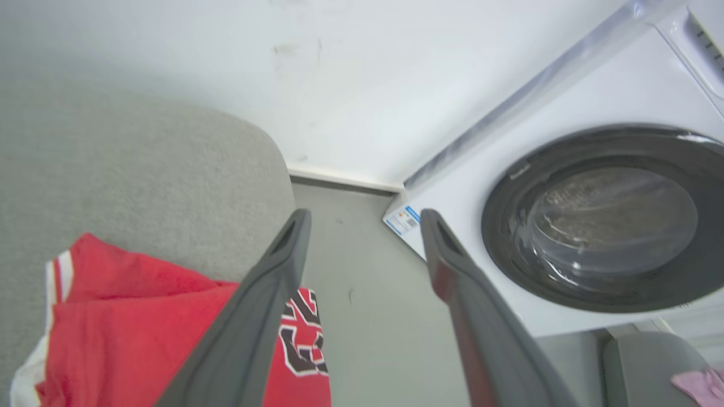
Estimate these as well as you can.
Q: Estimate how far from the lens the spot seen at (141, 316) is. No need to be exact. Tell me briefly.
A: 170 mm, roughly.
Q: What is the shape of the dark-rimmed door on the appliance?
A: The door is round, appearing as an oval from this angle.
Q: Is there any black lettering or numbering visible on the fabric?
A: Yes, there is.
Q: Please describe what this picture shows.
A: The picture shows two gripper fingers in front of a grey surface with a red garment on it, with a white front-loading washing machine standing near a white wall.
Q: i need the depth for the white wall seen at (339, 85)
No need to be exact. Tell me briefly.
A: Roughly 522 mm from the viewpoint.
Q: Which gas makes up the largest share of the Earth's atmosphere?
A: Nitrogen makes up the largest share of the Earth's atmosphere.
